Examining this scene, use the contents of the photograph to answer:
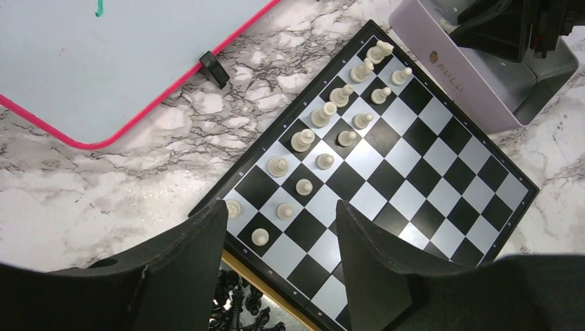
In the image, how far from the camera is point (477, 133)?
0.341 m

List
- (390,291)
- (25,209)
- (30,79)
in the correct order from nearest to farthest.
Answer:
(390,291) → (30,79) → (25,209)

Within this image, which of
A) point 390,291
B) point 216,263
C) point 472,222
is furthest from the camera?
point 472,222

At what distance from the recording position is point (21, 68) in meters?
0.198

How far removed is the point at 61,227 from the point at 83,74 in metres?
0.143

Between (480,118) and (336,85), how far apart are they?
17.6 centimetres

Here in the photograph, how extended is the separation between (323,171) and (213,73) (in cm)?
14.0

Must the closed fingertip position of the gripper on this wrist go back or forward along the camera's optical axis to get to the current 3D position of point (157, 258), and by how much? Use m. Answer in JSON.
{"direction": "back", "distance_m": 0.072}

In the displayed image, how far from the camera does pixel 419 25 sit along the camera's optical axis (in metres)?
0.319

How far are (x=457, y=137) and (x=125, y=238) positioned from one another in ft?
1.183

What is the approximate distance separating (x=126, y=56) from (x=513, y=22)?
34.9cm

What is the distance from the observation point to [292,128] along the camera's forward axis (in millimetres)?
298

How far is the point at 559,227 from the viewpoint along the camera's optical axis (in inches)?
14.70

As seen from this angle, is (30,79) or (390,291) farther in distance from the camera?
(30,79)

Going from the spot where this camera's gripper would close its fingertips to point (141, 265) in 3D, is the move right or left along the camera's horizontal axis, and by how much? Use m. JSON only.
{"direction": "left", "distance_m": 0.029}

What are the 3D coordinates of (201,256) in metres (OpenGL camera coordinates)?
(-0.033, -0.031, -0.105)

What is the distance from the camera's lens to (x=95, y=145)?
25.4cm

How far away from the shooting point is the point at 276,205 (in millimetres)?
290

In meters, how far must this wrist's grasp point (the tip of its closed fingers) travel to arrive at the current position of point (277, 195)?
0.143

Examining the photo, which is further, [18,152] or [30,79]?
[18,152]

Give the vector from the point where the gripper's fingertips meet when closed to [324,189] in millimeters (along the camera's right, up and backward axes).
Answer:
(37, -2, -151)

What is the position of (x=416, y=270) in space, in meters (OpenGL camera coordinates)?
(0.026, -0.022, -0.064)

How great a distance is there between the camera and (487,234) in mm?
334

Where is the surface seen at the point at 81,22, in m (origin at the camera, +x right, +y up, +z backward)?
(-0.148, 0.102, -0.205)

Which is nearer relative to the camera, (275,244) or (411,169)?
(275,244)

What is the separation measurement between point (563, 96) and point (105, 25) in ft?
1.708

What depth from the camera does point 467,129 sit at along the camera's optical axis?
339 mm
